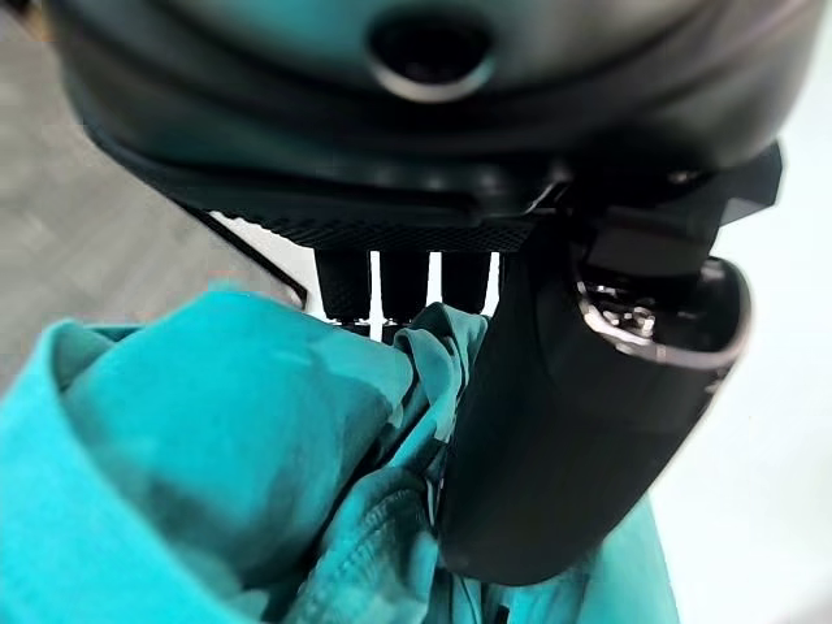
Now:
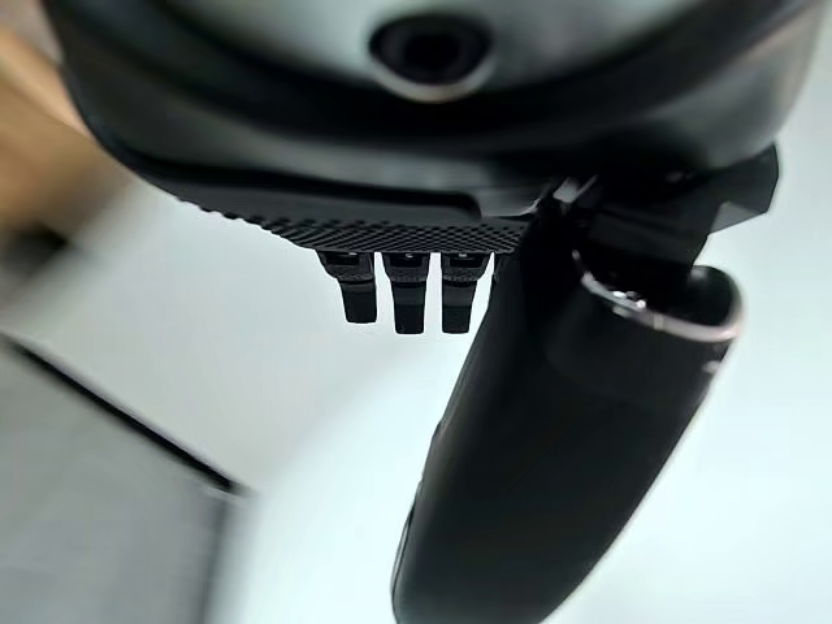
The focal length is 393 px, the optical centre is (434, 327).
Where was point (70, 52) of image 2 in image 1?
on the gripper
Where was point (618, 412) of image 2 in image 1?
on the gripper
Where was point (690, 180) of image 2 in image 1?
on the gripper
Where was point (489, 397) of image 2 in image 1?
on the gripper
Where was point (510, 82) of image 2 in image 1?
on the gripper
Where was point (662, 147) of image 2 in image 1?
on the gripper
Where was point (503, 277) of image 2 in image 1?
on the gripper
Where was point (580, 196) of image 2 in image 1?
on the gripper
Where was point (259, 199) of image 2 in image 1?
on the gripper
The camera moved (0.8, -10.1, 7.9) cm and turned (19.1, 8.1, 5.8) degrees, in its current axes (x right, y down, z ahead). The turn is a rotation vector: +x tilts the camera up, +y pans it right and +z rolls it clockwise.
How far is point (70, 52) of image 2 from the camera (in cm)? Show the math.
In image 1: it moves with the camera, so can't triangulate
Depth by eye ≈ 4.3 cm
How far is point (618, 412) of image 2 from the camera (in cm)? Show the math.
In image 1: it moves with the camera, so can't triangulate
Depth by eye ≈ 6.0 cm
